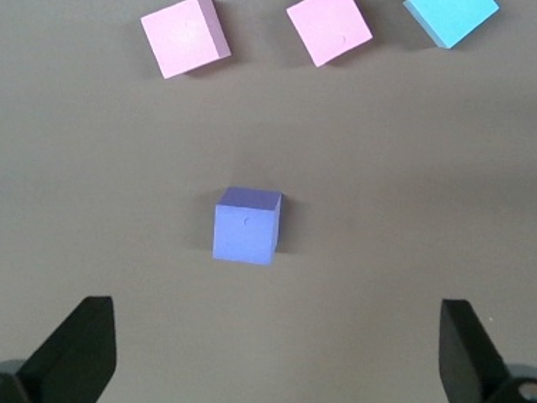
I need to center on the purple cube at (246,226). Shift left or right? left
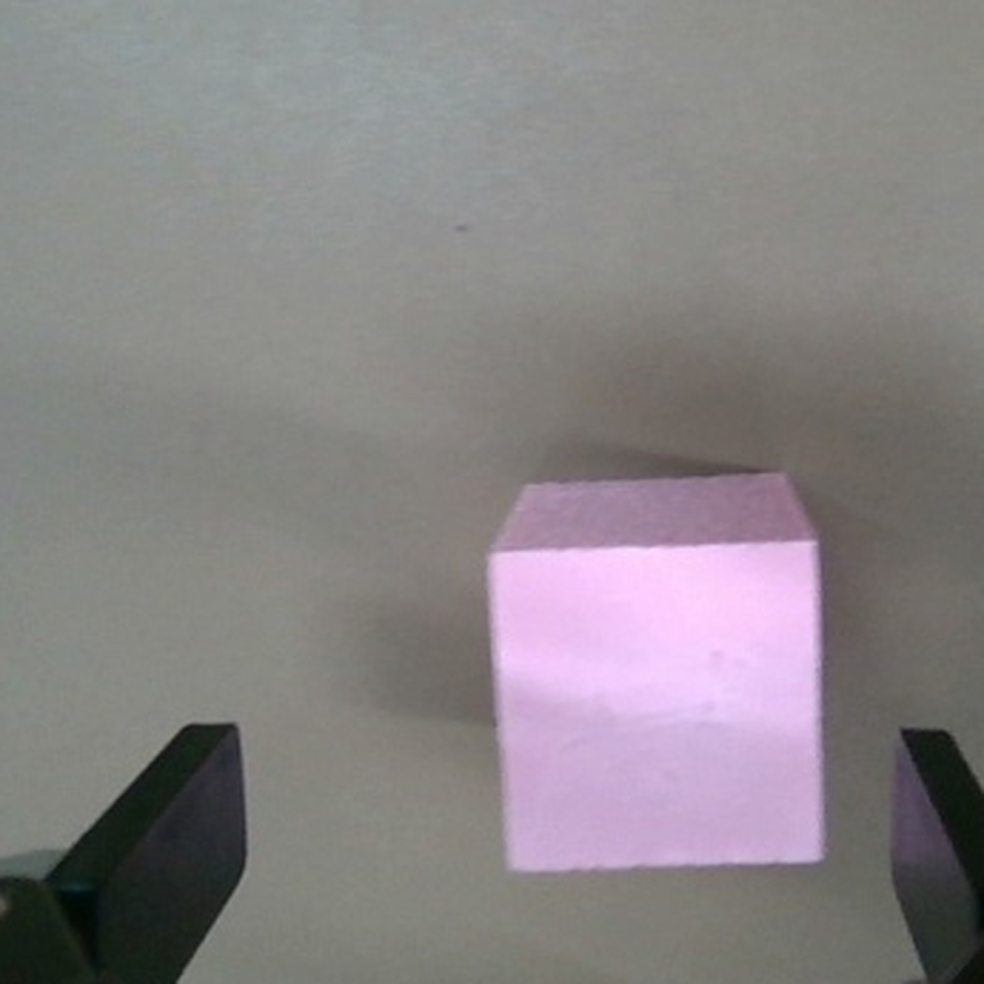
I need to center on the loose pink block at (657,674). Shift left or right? right
